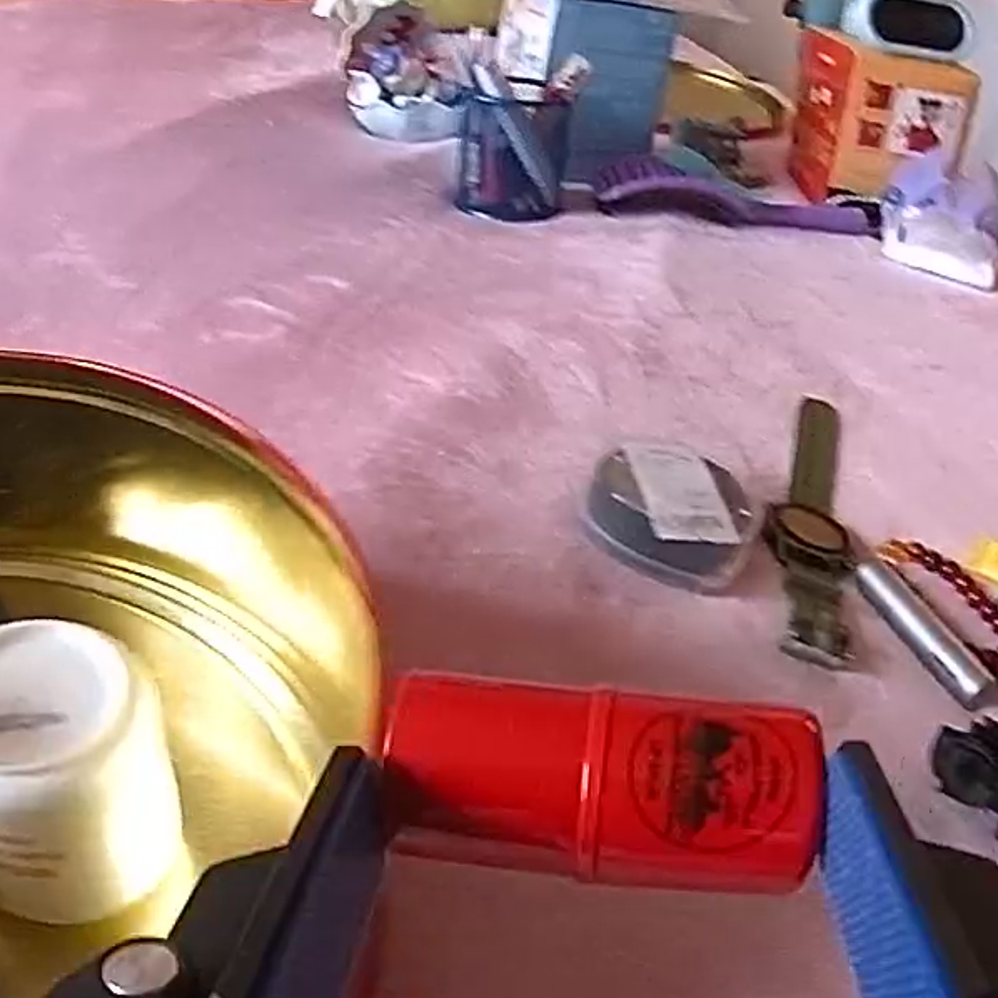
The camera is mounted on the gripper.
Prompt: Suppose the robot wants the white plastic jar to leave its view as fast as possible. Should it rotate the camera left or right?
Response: Right.

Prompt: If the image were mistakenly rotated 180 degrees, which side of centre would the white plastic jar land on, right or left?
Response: Right.

